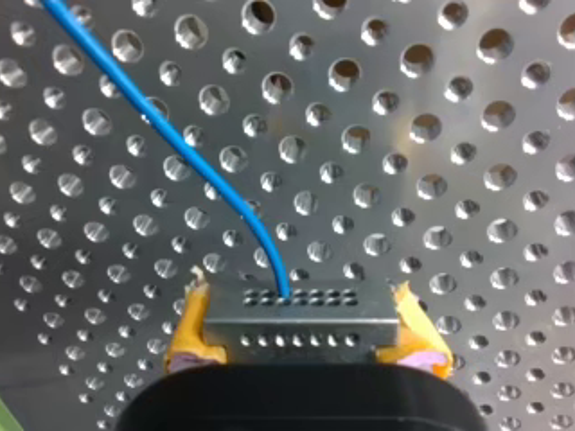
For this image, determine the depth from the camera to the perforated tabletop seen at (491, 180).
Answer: It's about 168 millimeters away.
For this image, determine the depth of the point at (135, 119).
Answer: It's about 172 millimeters away.
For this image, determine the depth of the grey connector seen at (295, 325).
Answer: It's about 113 millimeters away.
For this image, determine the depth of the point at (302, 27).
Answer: It's about 149 millimeters away.
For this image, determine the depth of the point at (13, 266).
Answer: It's about 215 millimeters away.
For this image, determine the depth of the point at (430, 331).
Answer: It's about 119 millimeters away.
